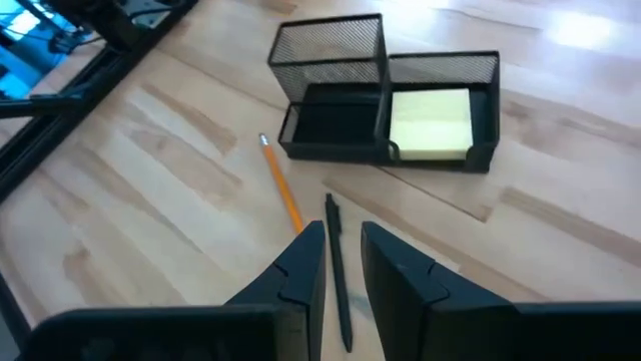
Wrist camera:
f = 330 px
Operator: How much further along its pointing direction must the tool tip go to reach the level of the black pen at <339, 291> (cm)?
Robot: 14.6 centimetres.
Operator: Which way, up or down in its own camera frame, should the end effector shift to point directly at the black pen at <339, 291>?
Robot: Down.
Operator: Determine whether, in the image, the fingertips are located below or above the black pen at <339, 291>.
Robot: Above.
